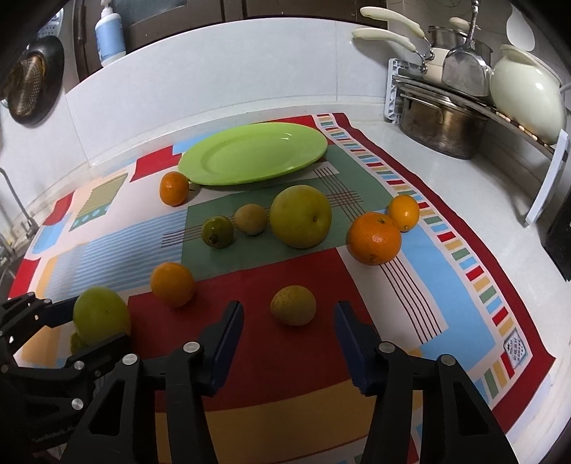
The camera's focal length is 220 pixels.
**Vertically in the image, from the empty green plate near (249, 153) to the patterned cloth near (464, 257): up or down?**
Down.

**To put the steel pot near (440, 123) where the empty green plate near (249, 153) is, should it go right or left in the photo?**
Left.

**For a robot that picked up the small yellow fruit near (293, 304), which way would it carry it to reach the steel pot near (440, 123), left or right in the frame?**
Right.

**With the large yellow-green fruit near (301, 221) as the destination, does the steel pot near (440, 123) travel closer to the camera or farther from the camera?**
Closer.

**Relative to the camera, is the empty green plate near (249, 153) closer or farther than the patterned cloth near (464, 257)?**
Farther.

